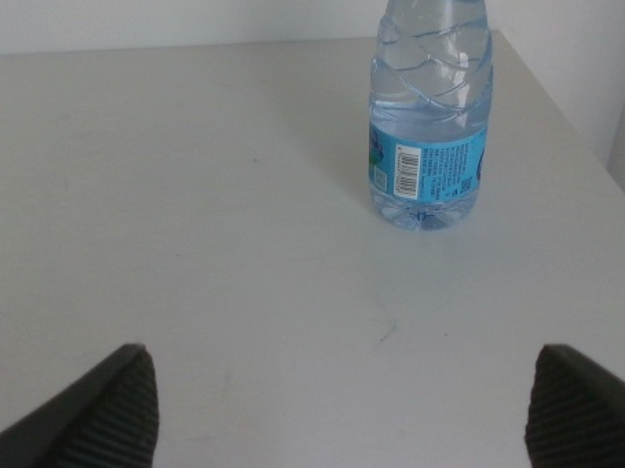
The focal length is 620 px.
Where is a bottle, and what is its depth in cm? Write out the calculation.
Position in the image: (432, 59)
Edge pixels: (371, 101), (490, 101)
Apparent size = 490 − 371 = 119 px
Real size ≈ 6.2 cm
Depth = focal length × real size ÷ apparent size = 620 × 6.2 ÷ 119 = 32.3 cm
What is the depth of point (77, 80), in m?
0.554
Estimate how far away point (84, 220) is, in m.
0.388
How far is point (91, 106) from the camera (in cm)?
51.2
